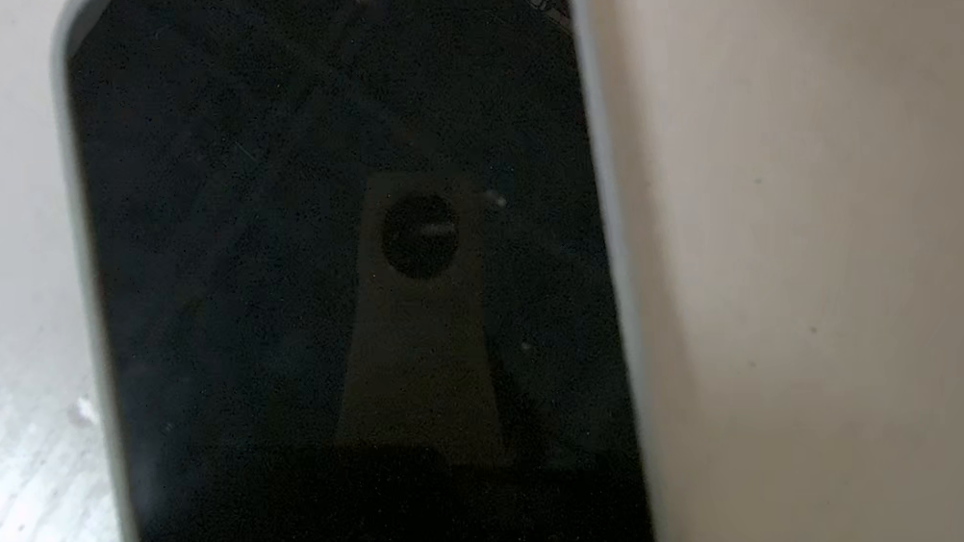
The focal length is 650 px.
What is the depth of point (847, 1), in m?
0.10
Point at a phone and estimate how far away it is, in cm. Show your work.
Position in the image: (336, 129)
Edges: (104, 422), (626, 355)
Size in the image = sqrt((626 - 104)^2 + (422 - 355)^2) = 526 px
True size: about 7.6 cm
Distance from the camera = focal length * true size / size in the image = 650 * 7.6 / 526 = 9.4 cm
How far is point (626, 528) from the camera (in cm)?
9.2
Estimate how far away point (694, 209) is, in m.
0.10
